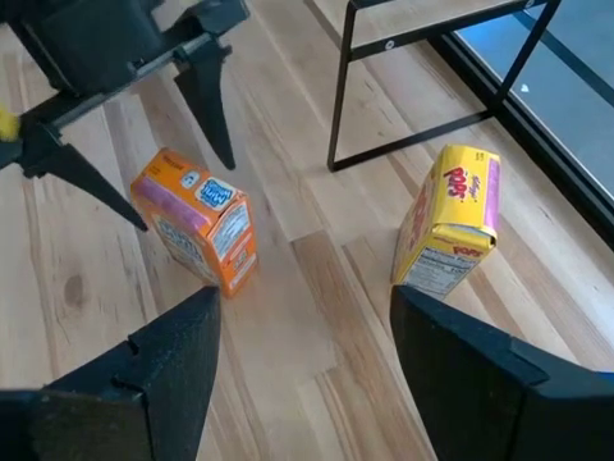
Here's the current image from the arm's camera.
<question>Which of the image's two halves, left or right, should you print if you want the orange box @ <193, 206> out of the print?</question>
<answer>right</answer>
<question>If an object at the centre and the orange box @ <193, 206> were listed from left to right, would the orange box @ <193, 206> be listed after or before the centre object?</question>
<answer>before</answer>
